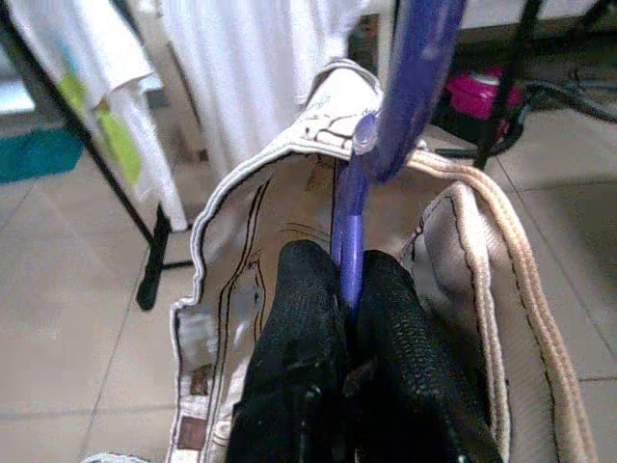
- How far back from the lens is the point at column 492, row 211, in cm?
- 7.8 centimeters.
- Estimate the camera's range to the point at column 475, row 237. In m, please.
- 0.079 meters.
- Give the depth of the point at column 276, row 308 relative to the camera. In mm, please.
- 69 millimeters.
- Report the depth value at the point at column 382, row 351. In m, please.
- 0.061 meters.
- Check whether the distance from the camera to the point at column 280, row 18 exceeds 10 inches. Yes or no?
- Yes.
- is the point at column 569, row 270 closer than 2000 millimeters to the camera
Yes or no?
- Yes.
